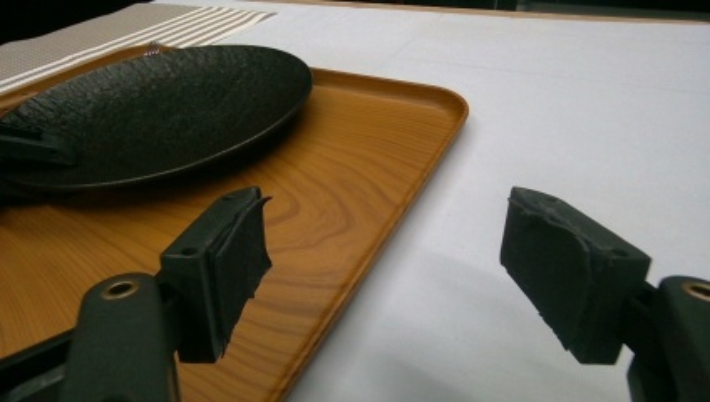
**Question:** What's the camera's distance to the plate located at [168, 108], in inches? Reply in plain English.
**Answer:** The camera is separated from the plate located at [168, 108] by 10.0 inches.

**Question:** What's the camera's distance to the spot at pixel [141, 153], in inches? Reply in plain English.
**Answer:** The camera is separated from the spot at pixel [141, 153] by 8.4 inches.

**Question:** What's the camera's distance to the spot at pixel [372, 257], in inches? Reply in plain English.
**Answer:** The camera is separated from the spot at pixel [372, 257] by 5.4 inches.

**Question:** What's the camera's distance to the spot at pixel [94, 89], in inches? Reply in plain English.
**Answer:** The camera is separated from the spot at pixel [94, 89] by 10.6 inches.

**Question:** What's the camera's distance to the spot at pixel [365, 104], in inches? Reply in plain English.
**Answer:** The camera is separated from the spot at pixel [365, 104] by 9.5 inches.

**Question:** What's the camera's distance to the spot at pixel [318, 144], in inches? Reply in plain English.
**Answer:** The camera is separated from the spot at pixel [318, 144] by 8.3 inches.

